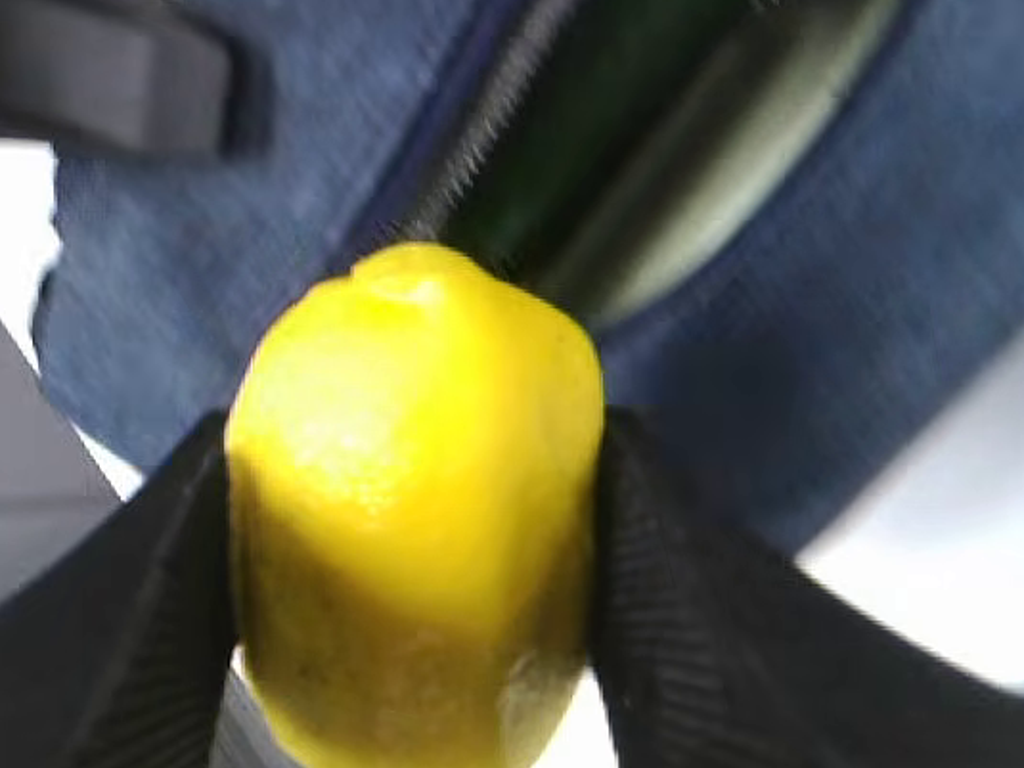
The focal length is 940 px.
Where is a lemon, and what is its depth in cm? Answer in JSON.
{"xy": [414, 428], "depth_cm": 9.7}
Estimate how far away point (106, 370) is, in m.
0.188
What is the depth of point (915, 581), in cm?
27.5
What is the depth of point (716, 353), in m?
0.157
